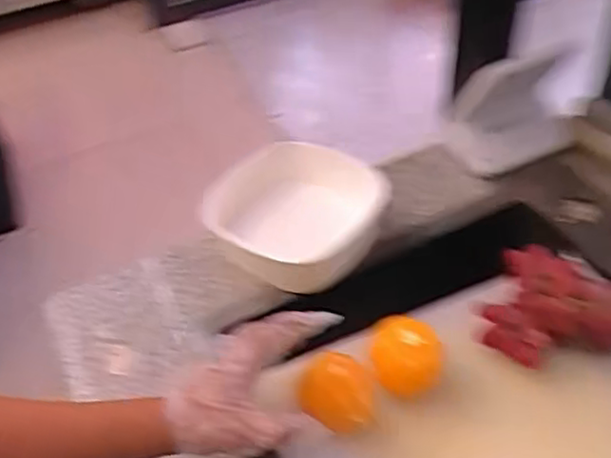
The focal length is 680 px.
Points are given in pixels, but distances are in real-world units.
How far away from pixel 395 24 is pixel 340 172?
5.742 feet

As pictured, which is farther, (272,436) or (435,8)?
(435,8)

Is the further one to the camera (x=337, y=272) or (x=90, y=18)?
(x=90, y=18)

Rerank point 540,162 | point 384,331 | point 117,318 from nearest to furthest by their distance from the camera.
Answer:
1. point 384,331
2. point 117,318
3. point 540,162

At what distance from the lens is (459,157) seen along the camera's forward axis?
0.79 meters

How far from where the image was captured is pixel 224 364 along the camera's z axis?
50.2cm

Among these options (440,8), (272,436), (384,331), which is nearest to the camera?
(272,436)

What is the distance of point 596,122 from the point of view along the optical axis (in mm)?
755

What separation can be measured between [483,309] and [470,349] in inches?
1.58

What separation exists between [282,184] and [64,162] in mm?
1474

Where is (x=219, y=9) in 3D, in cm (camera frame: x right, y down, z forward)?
(-29.1, -74.5, 230.6)

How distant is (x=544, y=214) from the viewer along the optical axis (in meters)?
0.72

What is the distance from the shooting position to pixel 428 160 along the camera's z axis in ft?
2.64

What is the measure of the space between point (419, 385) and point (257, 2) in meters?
1.98

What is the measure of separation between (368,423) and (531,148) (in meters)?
0.37

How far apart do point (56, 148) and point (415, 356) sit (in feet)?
5.69

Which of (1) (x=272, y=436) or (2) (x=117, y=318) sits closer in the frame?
(1) (x=272, y=436)

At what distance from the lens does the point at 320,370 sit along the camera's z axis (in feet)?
1.84

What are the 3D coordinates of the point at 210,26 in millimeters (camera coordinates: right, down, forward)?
(-332, -708, 2364)

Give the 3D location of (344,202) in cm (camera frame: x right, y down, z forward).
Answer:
(4.2, -2.8, 74.5)

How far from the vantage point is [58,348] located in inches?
25.95

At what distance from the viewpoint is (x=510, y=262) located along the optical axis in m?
0.68

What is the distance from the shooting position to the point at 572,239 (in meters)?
0.73
